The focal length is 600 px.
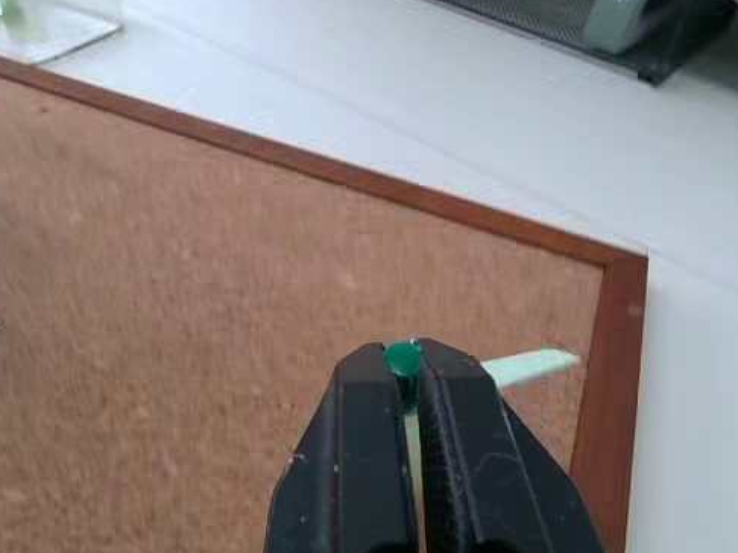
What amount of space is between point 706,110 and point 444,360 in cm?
45.2

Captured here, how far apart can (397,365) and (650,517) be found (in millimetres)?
146

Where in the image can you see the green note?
(529,365)

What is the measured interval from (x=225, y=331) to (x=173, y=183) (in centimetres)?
9.9

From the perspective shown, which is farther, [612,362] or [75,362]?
[612,362]

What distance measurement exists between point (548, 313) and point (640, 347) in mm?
35

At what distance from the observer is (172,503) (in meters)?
0.16

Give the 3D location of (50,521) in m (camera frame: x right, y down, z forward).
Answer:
(-0.086, 0.066, 0.152)

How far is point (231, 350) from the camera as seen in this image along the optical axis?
205 mm

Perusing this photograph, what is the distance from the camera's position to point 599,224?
31.9cm

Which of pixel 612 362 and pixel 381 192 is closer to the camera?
pixel 612 362

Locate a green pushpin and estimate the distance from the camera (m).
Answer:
(401, 356), 0.094 m

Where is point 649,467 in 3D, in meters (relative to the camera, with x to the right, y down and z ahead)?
(0.097, 0.066, 0.206)

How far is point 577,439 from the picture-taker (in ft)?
0.64

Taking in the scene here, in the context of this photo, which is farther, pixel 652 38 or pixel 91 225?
pixel 652 38

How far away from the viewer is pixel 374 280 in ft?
0.80

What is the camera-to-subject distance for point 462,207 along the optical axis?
0.29 metres

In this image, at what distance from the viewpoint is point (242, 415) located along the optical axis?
0.610 feet

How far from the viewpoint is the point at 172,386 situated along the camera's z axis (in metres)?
0.19
